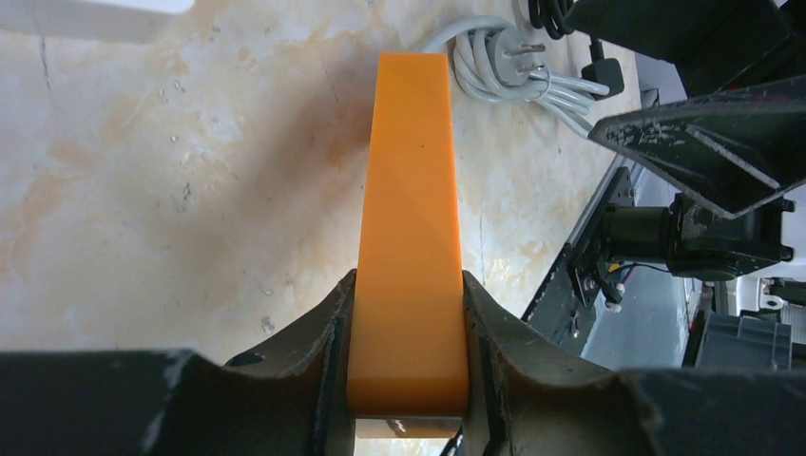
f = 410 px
Question: Fingertips to the orange strip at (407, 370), what's the distance?
Answer: Around 0.051 m, I'd say.

